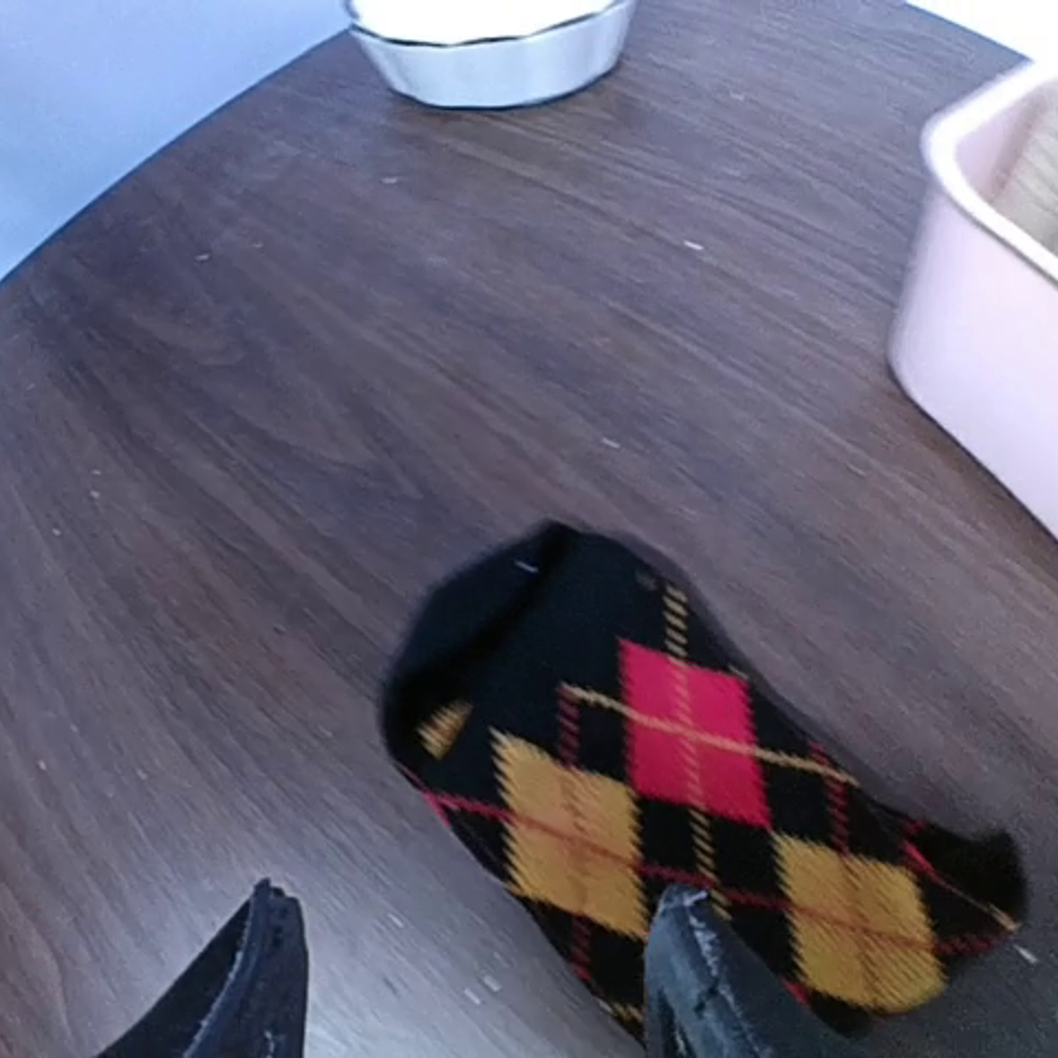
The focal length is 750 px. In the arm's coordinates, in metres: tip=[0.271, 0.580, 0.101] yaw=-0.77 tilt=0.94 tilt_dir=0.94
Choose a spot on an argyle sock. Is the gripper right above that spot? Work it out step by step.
Argyle sock: at (574, 715)
Going straight down, the gripper lands at: (529, 918)
Gap right in the picture: about 0.012 m
Gap up in the picture: about 0.048 m
Picture right, in the arm's axes = (cos(yaw), sin(yaw)) = (cos(-0.77), sin(-0.77)) = (0.718, -0.696)
Picture up, in the arm's axes = (-sin(yaw), cos(yaw)) = (0.696, 0.718)
Move = gap right * picture right + gap up * picture up = 0.012 * (0.718, -0.696) + 0.048 * (0.696, 0.718) = (0.042, 0.026) m
Goal = tip + move = (0.271, 0.580) + (0.042, 0.026) = (0.313, 0.606) m
Distance to move = sqrt(0.042^2 + 0.026^2) = 0.049 m
Lined up (within 0.02 m)? 0.049 >= 0.02, so no
